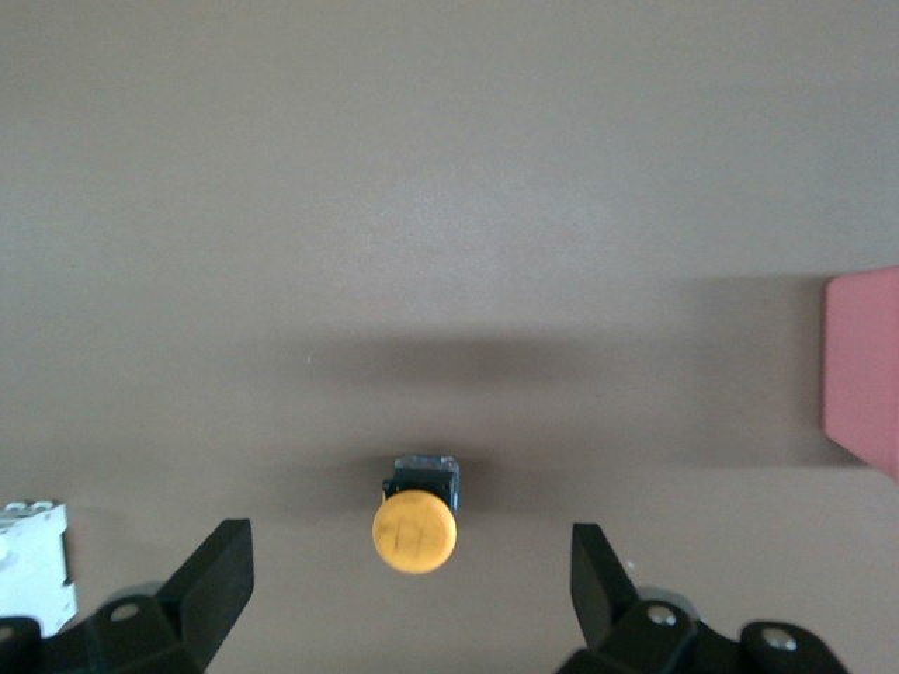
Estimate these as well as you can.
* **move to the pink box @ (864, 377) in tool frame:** Right 0.221 m, up 0.028 m, forward 0.111 m
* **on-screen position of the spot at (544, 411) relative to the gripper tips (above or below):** Above
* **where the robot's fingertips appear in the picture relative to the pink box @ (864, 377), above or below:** Below
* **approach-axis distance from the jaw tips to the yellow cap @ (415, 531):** 0.083 m
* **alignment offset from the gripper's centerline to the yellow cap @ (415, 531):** Left 0.006 m, down 0.039 m
